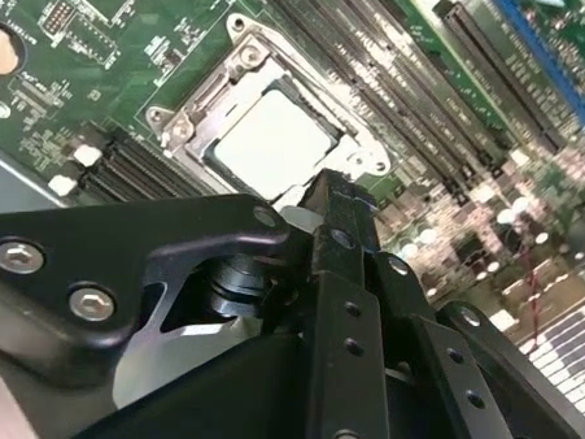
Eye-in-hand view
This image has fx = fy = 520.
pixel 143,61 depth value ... 22.6 cm.
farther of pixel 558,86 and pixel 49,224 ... Pixel 558,86.
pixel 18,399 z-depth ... 6.4 cm.
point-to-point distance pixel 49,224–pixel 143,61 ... 16.5 cm.
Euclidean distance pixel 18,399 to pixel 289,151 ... 18.7 cm.
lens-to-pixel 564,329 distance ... 25.5 cm.
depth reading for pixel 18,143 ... 24.3 cm.
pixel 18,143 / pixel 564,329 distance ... 28.1 cm.
